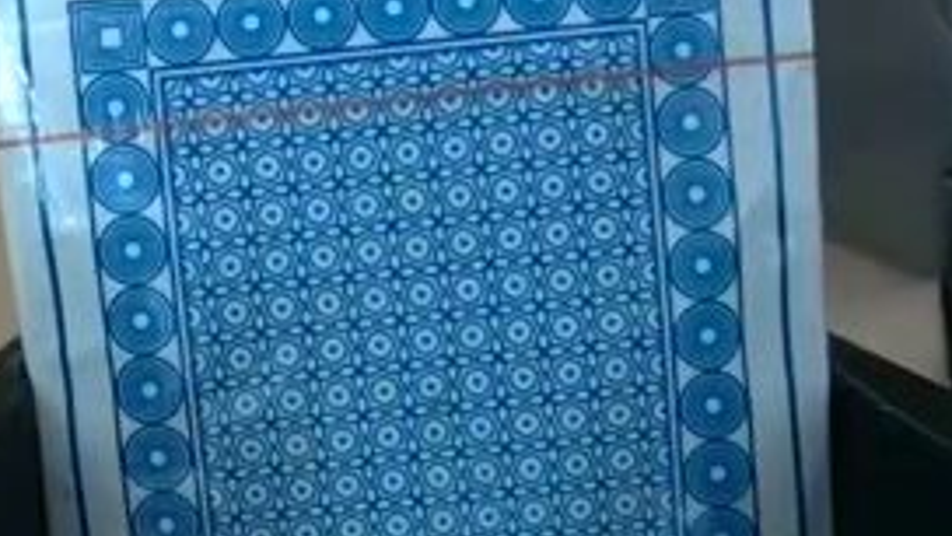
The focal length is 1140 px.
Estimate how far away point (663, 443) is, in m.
0.088
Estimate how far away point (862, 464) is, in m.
0.086
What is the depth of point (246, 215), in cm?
8.7
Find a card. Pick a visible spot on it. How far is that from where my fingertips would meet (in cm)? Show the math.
Where the fingertips would meet: pixel (430, 377), depth ≈ 11.0 cm
Card: pixel (404, 92), depth ≈ 8.6 cm
Ahead = object depth - fingertip depth = 8.6 - 11.0 = -2.4 cm
Right of the fingertips ≈ -0.4 cm
Down from the fingertips ≈ -2.6 cm
Straight-line distance = √(ahead² + right² + down²) = √((-2.4)² + (-0.4)² + (-2.6)²) = 3.6 cm
